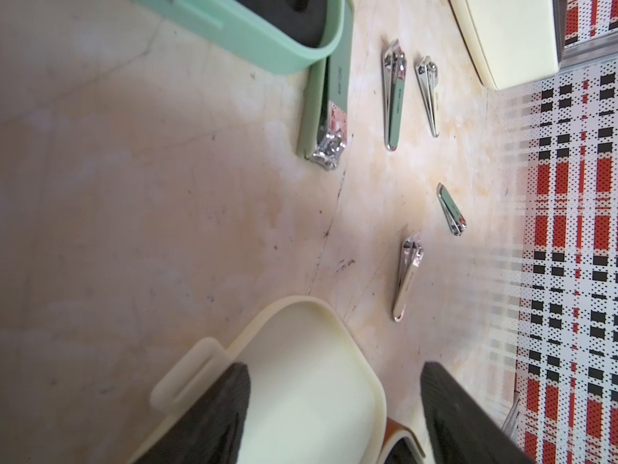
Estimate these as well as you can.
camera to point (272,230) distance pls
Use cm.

10.9 centimeters.

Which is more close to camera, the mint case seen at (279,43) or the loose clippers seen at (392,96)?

The mint case.

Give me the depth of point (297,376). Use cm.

11.6 centimeters.

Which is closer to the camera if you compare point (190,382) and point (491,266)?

Point (190,382).

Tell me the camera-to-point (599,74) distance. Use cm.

51.6 centimeters.

